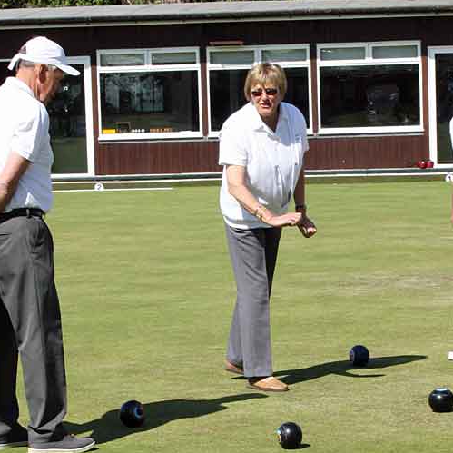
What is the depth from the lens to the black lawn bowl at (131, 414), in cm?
820.3
